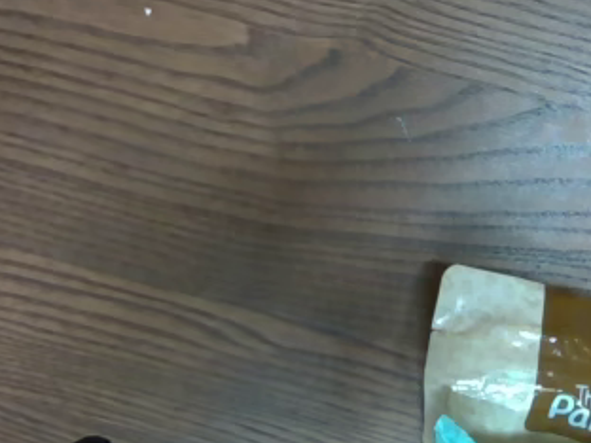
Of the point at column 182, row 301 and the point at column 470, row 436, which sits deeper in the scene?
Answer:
The point at column 182, row 301
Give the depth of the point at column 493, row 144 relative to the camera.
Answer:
Roughly 25.8 centimeters
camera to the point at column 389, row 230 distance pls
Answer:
Roughly 27.1 centimeters
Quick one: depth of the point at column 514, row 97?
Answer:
Roughly 25.4 centimeters
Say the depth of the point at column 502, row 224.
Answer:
Roughly 26.0 centimeters
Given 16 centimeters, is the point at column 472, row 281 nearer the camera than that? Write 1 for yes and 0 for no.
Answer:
0
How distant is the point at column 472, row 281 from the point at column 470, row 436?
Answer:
Roughly 6.2 centimeters
